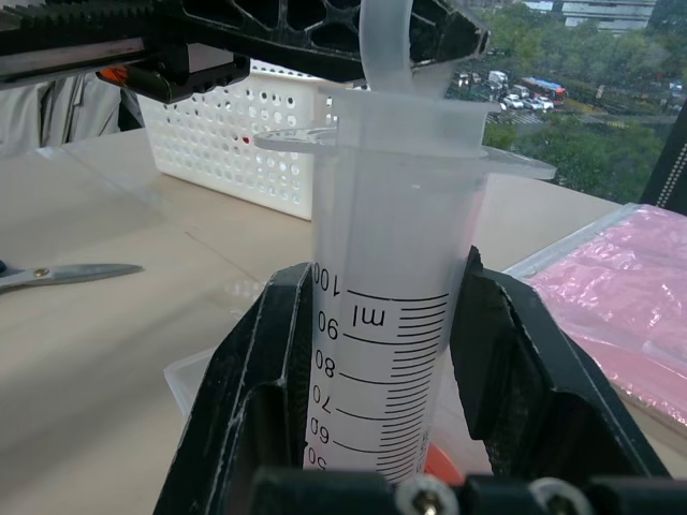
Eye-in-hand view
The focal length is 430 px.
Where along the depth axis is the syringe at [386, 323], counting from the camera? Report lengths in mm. roughly 84 mm
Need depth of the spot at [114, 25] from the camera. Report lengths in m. roughly 0.092 m
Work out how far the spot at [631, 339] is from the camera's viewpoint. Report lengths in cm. roughly 24.1 cm
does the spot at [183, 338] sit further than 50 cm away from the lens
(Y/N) N
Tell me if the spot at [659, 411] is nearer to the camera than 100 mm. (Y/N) N
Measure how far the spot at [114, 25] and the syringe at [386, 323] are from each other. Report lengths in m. roughly 0.088 m
